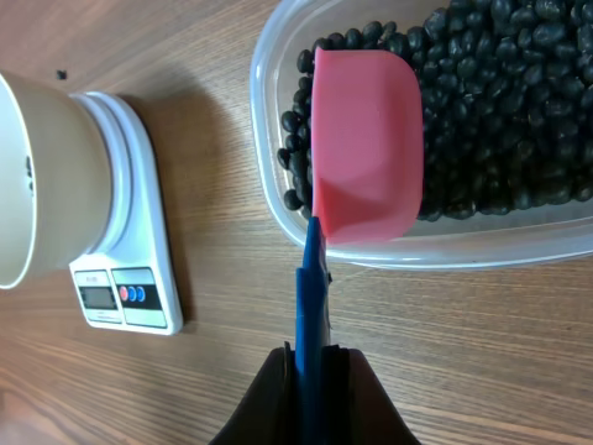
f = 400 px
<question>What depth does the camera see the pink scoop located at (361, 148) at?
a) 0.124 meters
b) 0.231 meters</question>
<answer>a) 0.124 meters</answer>
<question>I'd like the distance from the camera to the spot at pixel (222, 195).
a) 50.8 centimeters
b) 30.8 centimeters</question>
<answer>b) 30.8 centimeters</answer>
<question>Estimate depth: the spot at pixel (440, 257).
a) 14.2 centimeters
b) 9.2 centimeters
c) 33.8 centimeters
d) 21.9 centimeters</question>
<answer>a) 14.2 centimeters</answer>
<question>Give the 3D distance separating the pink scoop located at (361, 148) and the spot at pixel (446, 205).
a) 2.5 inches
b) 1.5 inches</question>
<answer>a) 2.5 inches</answer>
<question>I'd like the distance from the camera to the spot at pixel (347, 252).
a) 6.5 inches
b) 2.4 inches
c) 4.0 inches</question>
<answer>a) 6.5 inches</answer>
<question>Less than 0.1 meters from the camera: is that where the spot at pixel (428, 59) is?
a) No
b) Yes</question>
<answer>a) No</answer>
